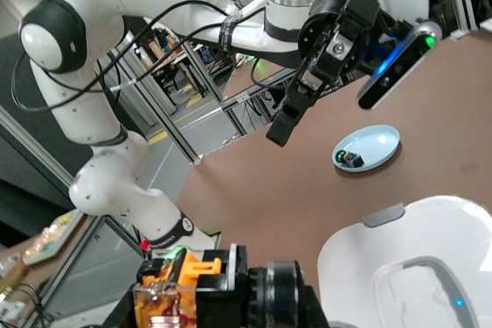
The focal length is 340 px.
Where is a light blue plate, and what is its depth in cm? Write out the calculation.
Position in the image: (377, 141)
Edges: (333, 163), (399, 134)
Size in pixels = √((399 - 333)² + (163 - 134)²) = 72 px
Physical size ≈ 18.6 cm
Distance = focal length · physical size / size in pixels = 340 · 18.6 / 72 = 87.8 cm
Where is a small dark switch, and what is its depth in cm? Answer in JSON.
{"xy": [348, 157], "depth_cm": 91.2}
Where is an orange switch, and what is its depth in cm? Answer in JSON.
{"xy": [178, 306], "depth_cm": 12.4}
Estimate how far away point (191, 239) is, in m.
0.906
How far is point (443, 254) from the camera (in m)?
0.422
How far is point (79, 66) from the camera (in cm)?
56.2
